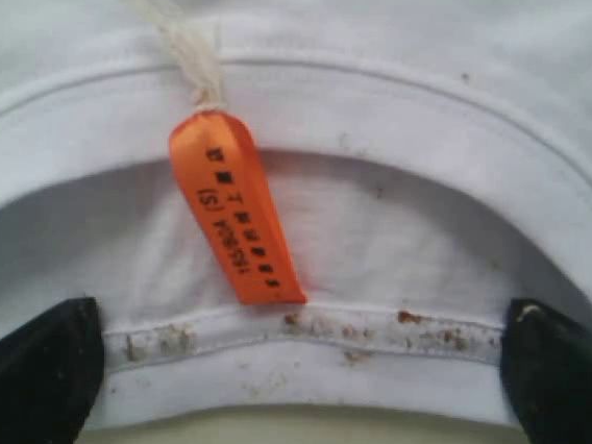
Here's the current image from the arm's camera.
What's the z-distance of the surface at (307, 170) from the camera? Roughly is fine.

It's 0.11 metres away.

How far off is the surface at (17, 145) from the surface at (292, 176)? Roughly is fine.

Around 0.05 metres, point to point.

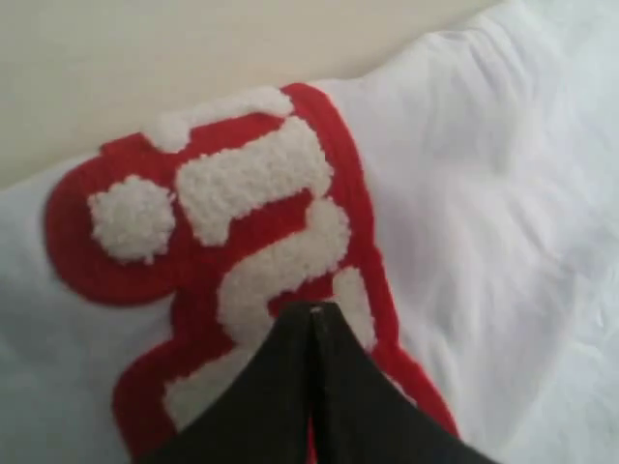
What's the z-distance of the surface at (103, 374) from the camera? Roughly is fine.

It's 0.14 metres away.

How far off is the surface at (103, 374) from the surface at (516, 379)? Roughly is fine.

Around 0.16 metres, point to point.

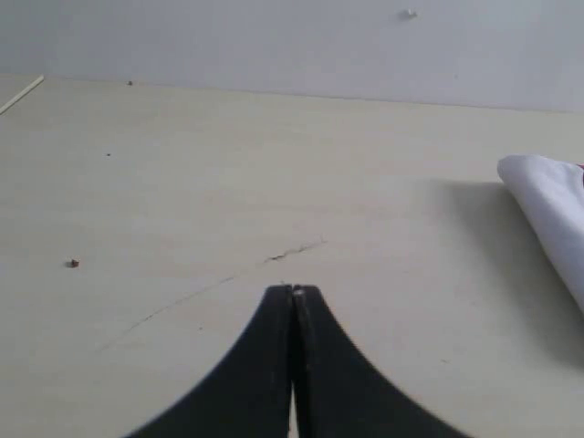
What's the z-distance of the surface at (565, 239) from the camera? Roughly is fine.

It's 0.36 metres away.

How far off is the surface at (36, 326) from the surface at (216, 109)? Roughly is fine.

Around 0.37 metres, point to point.

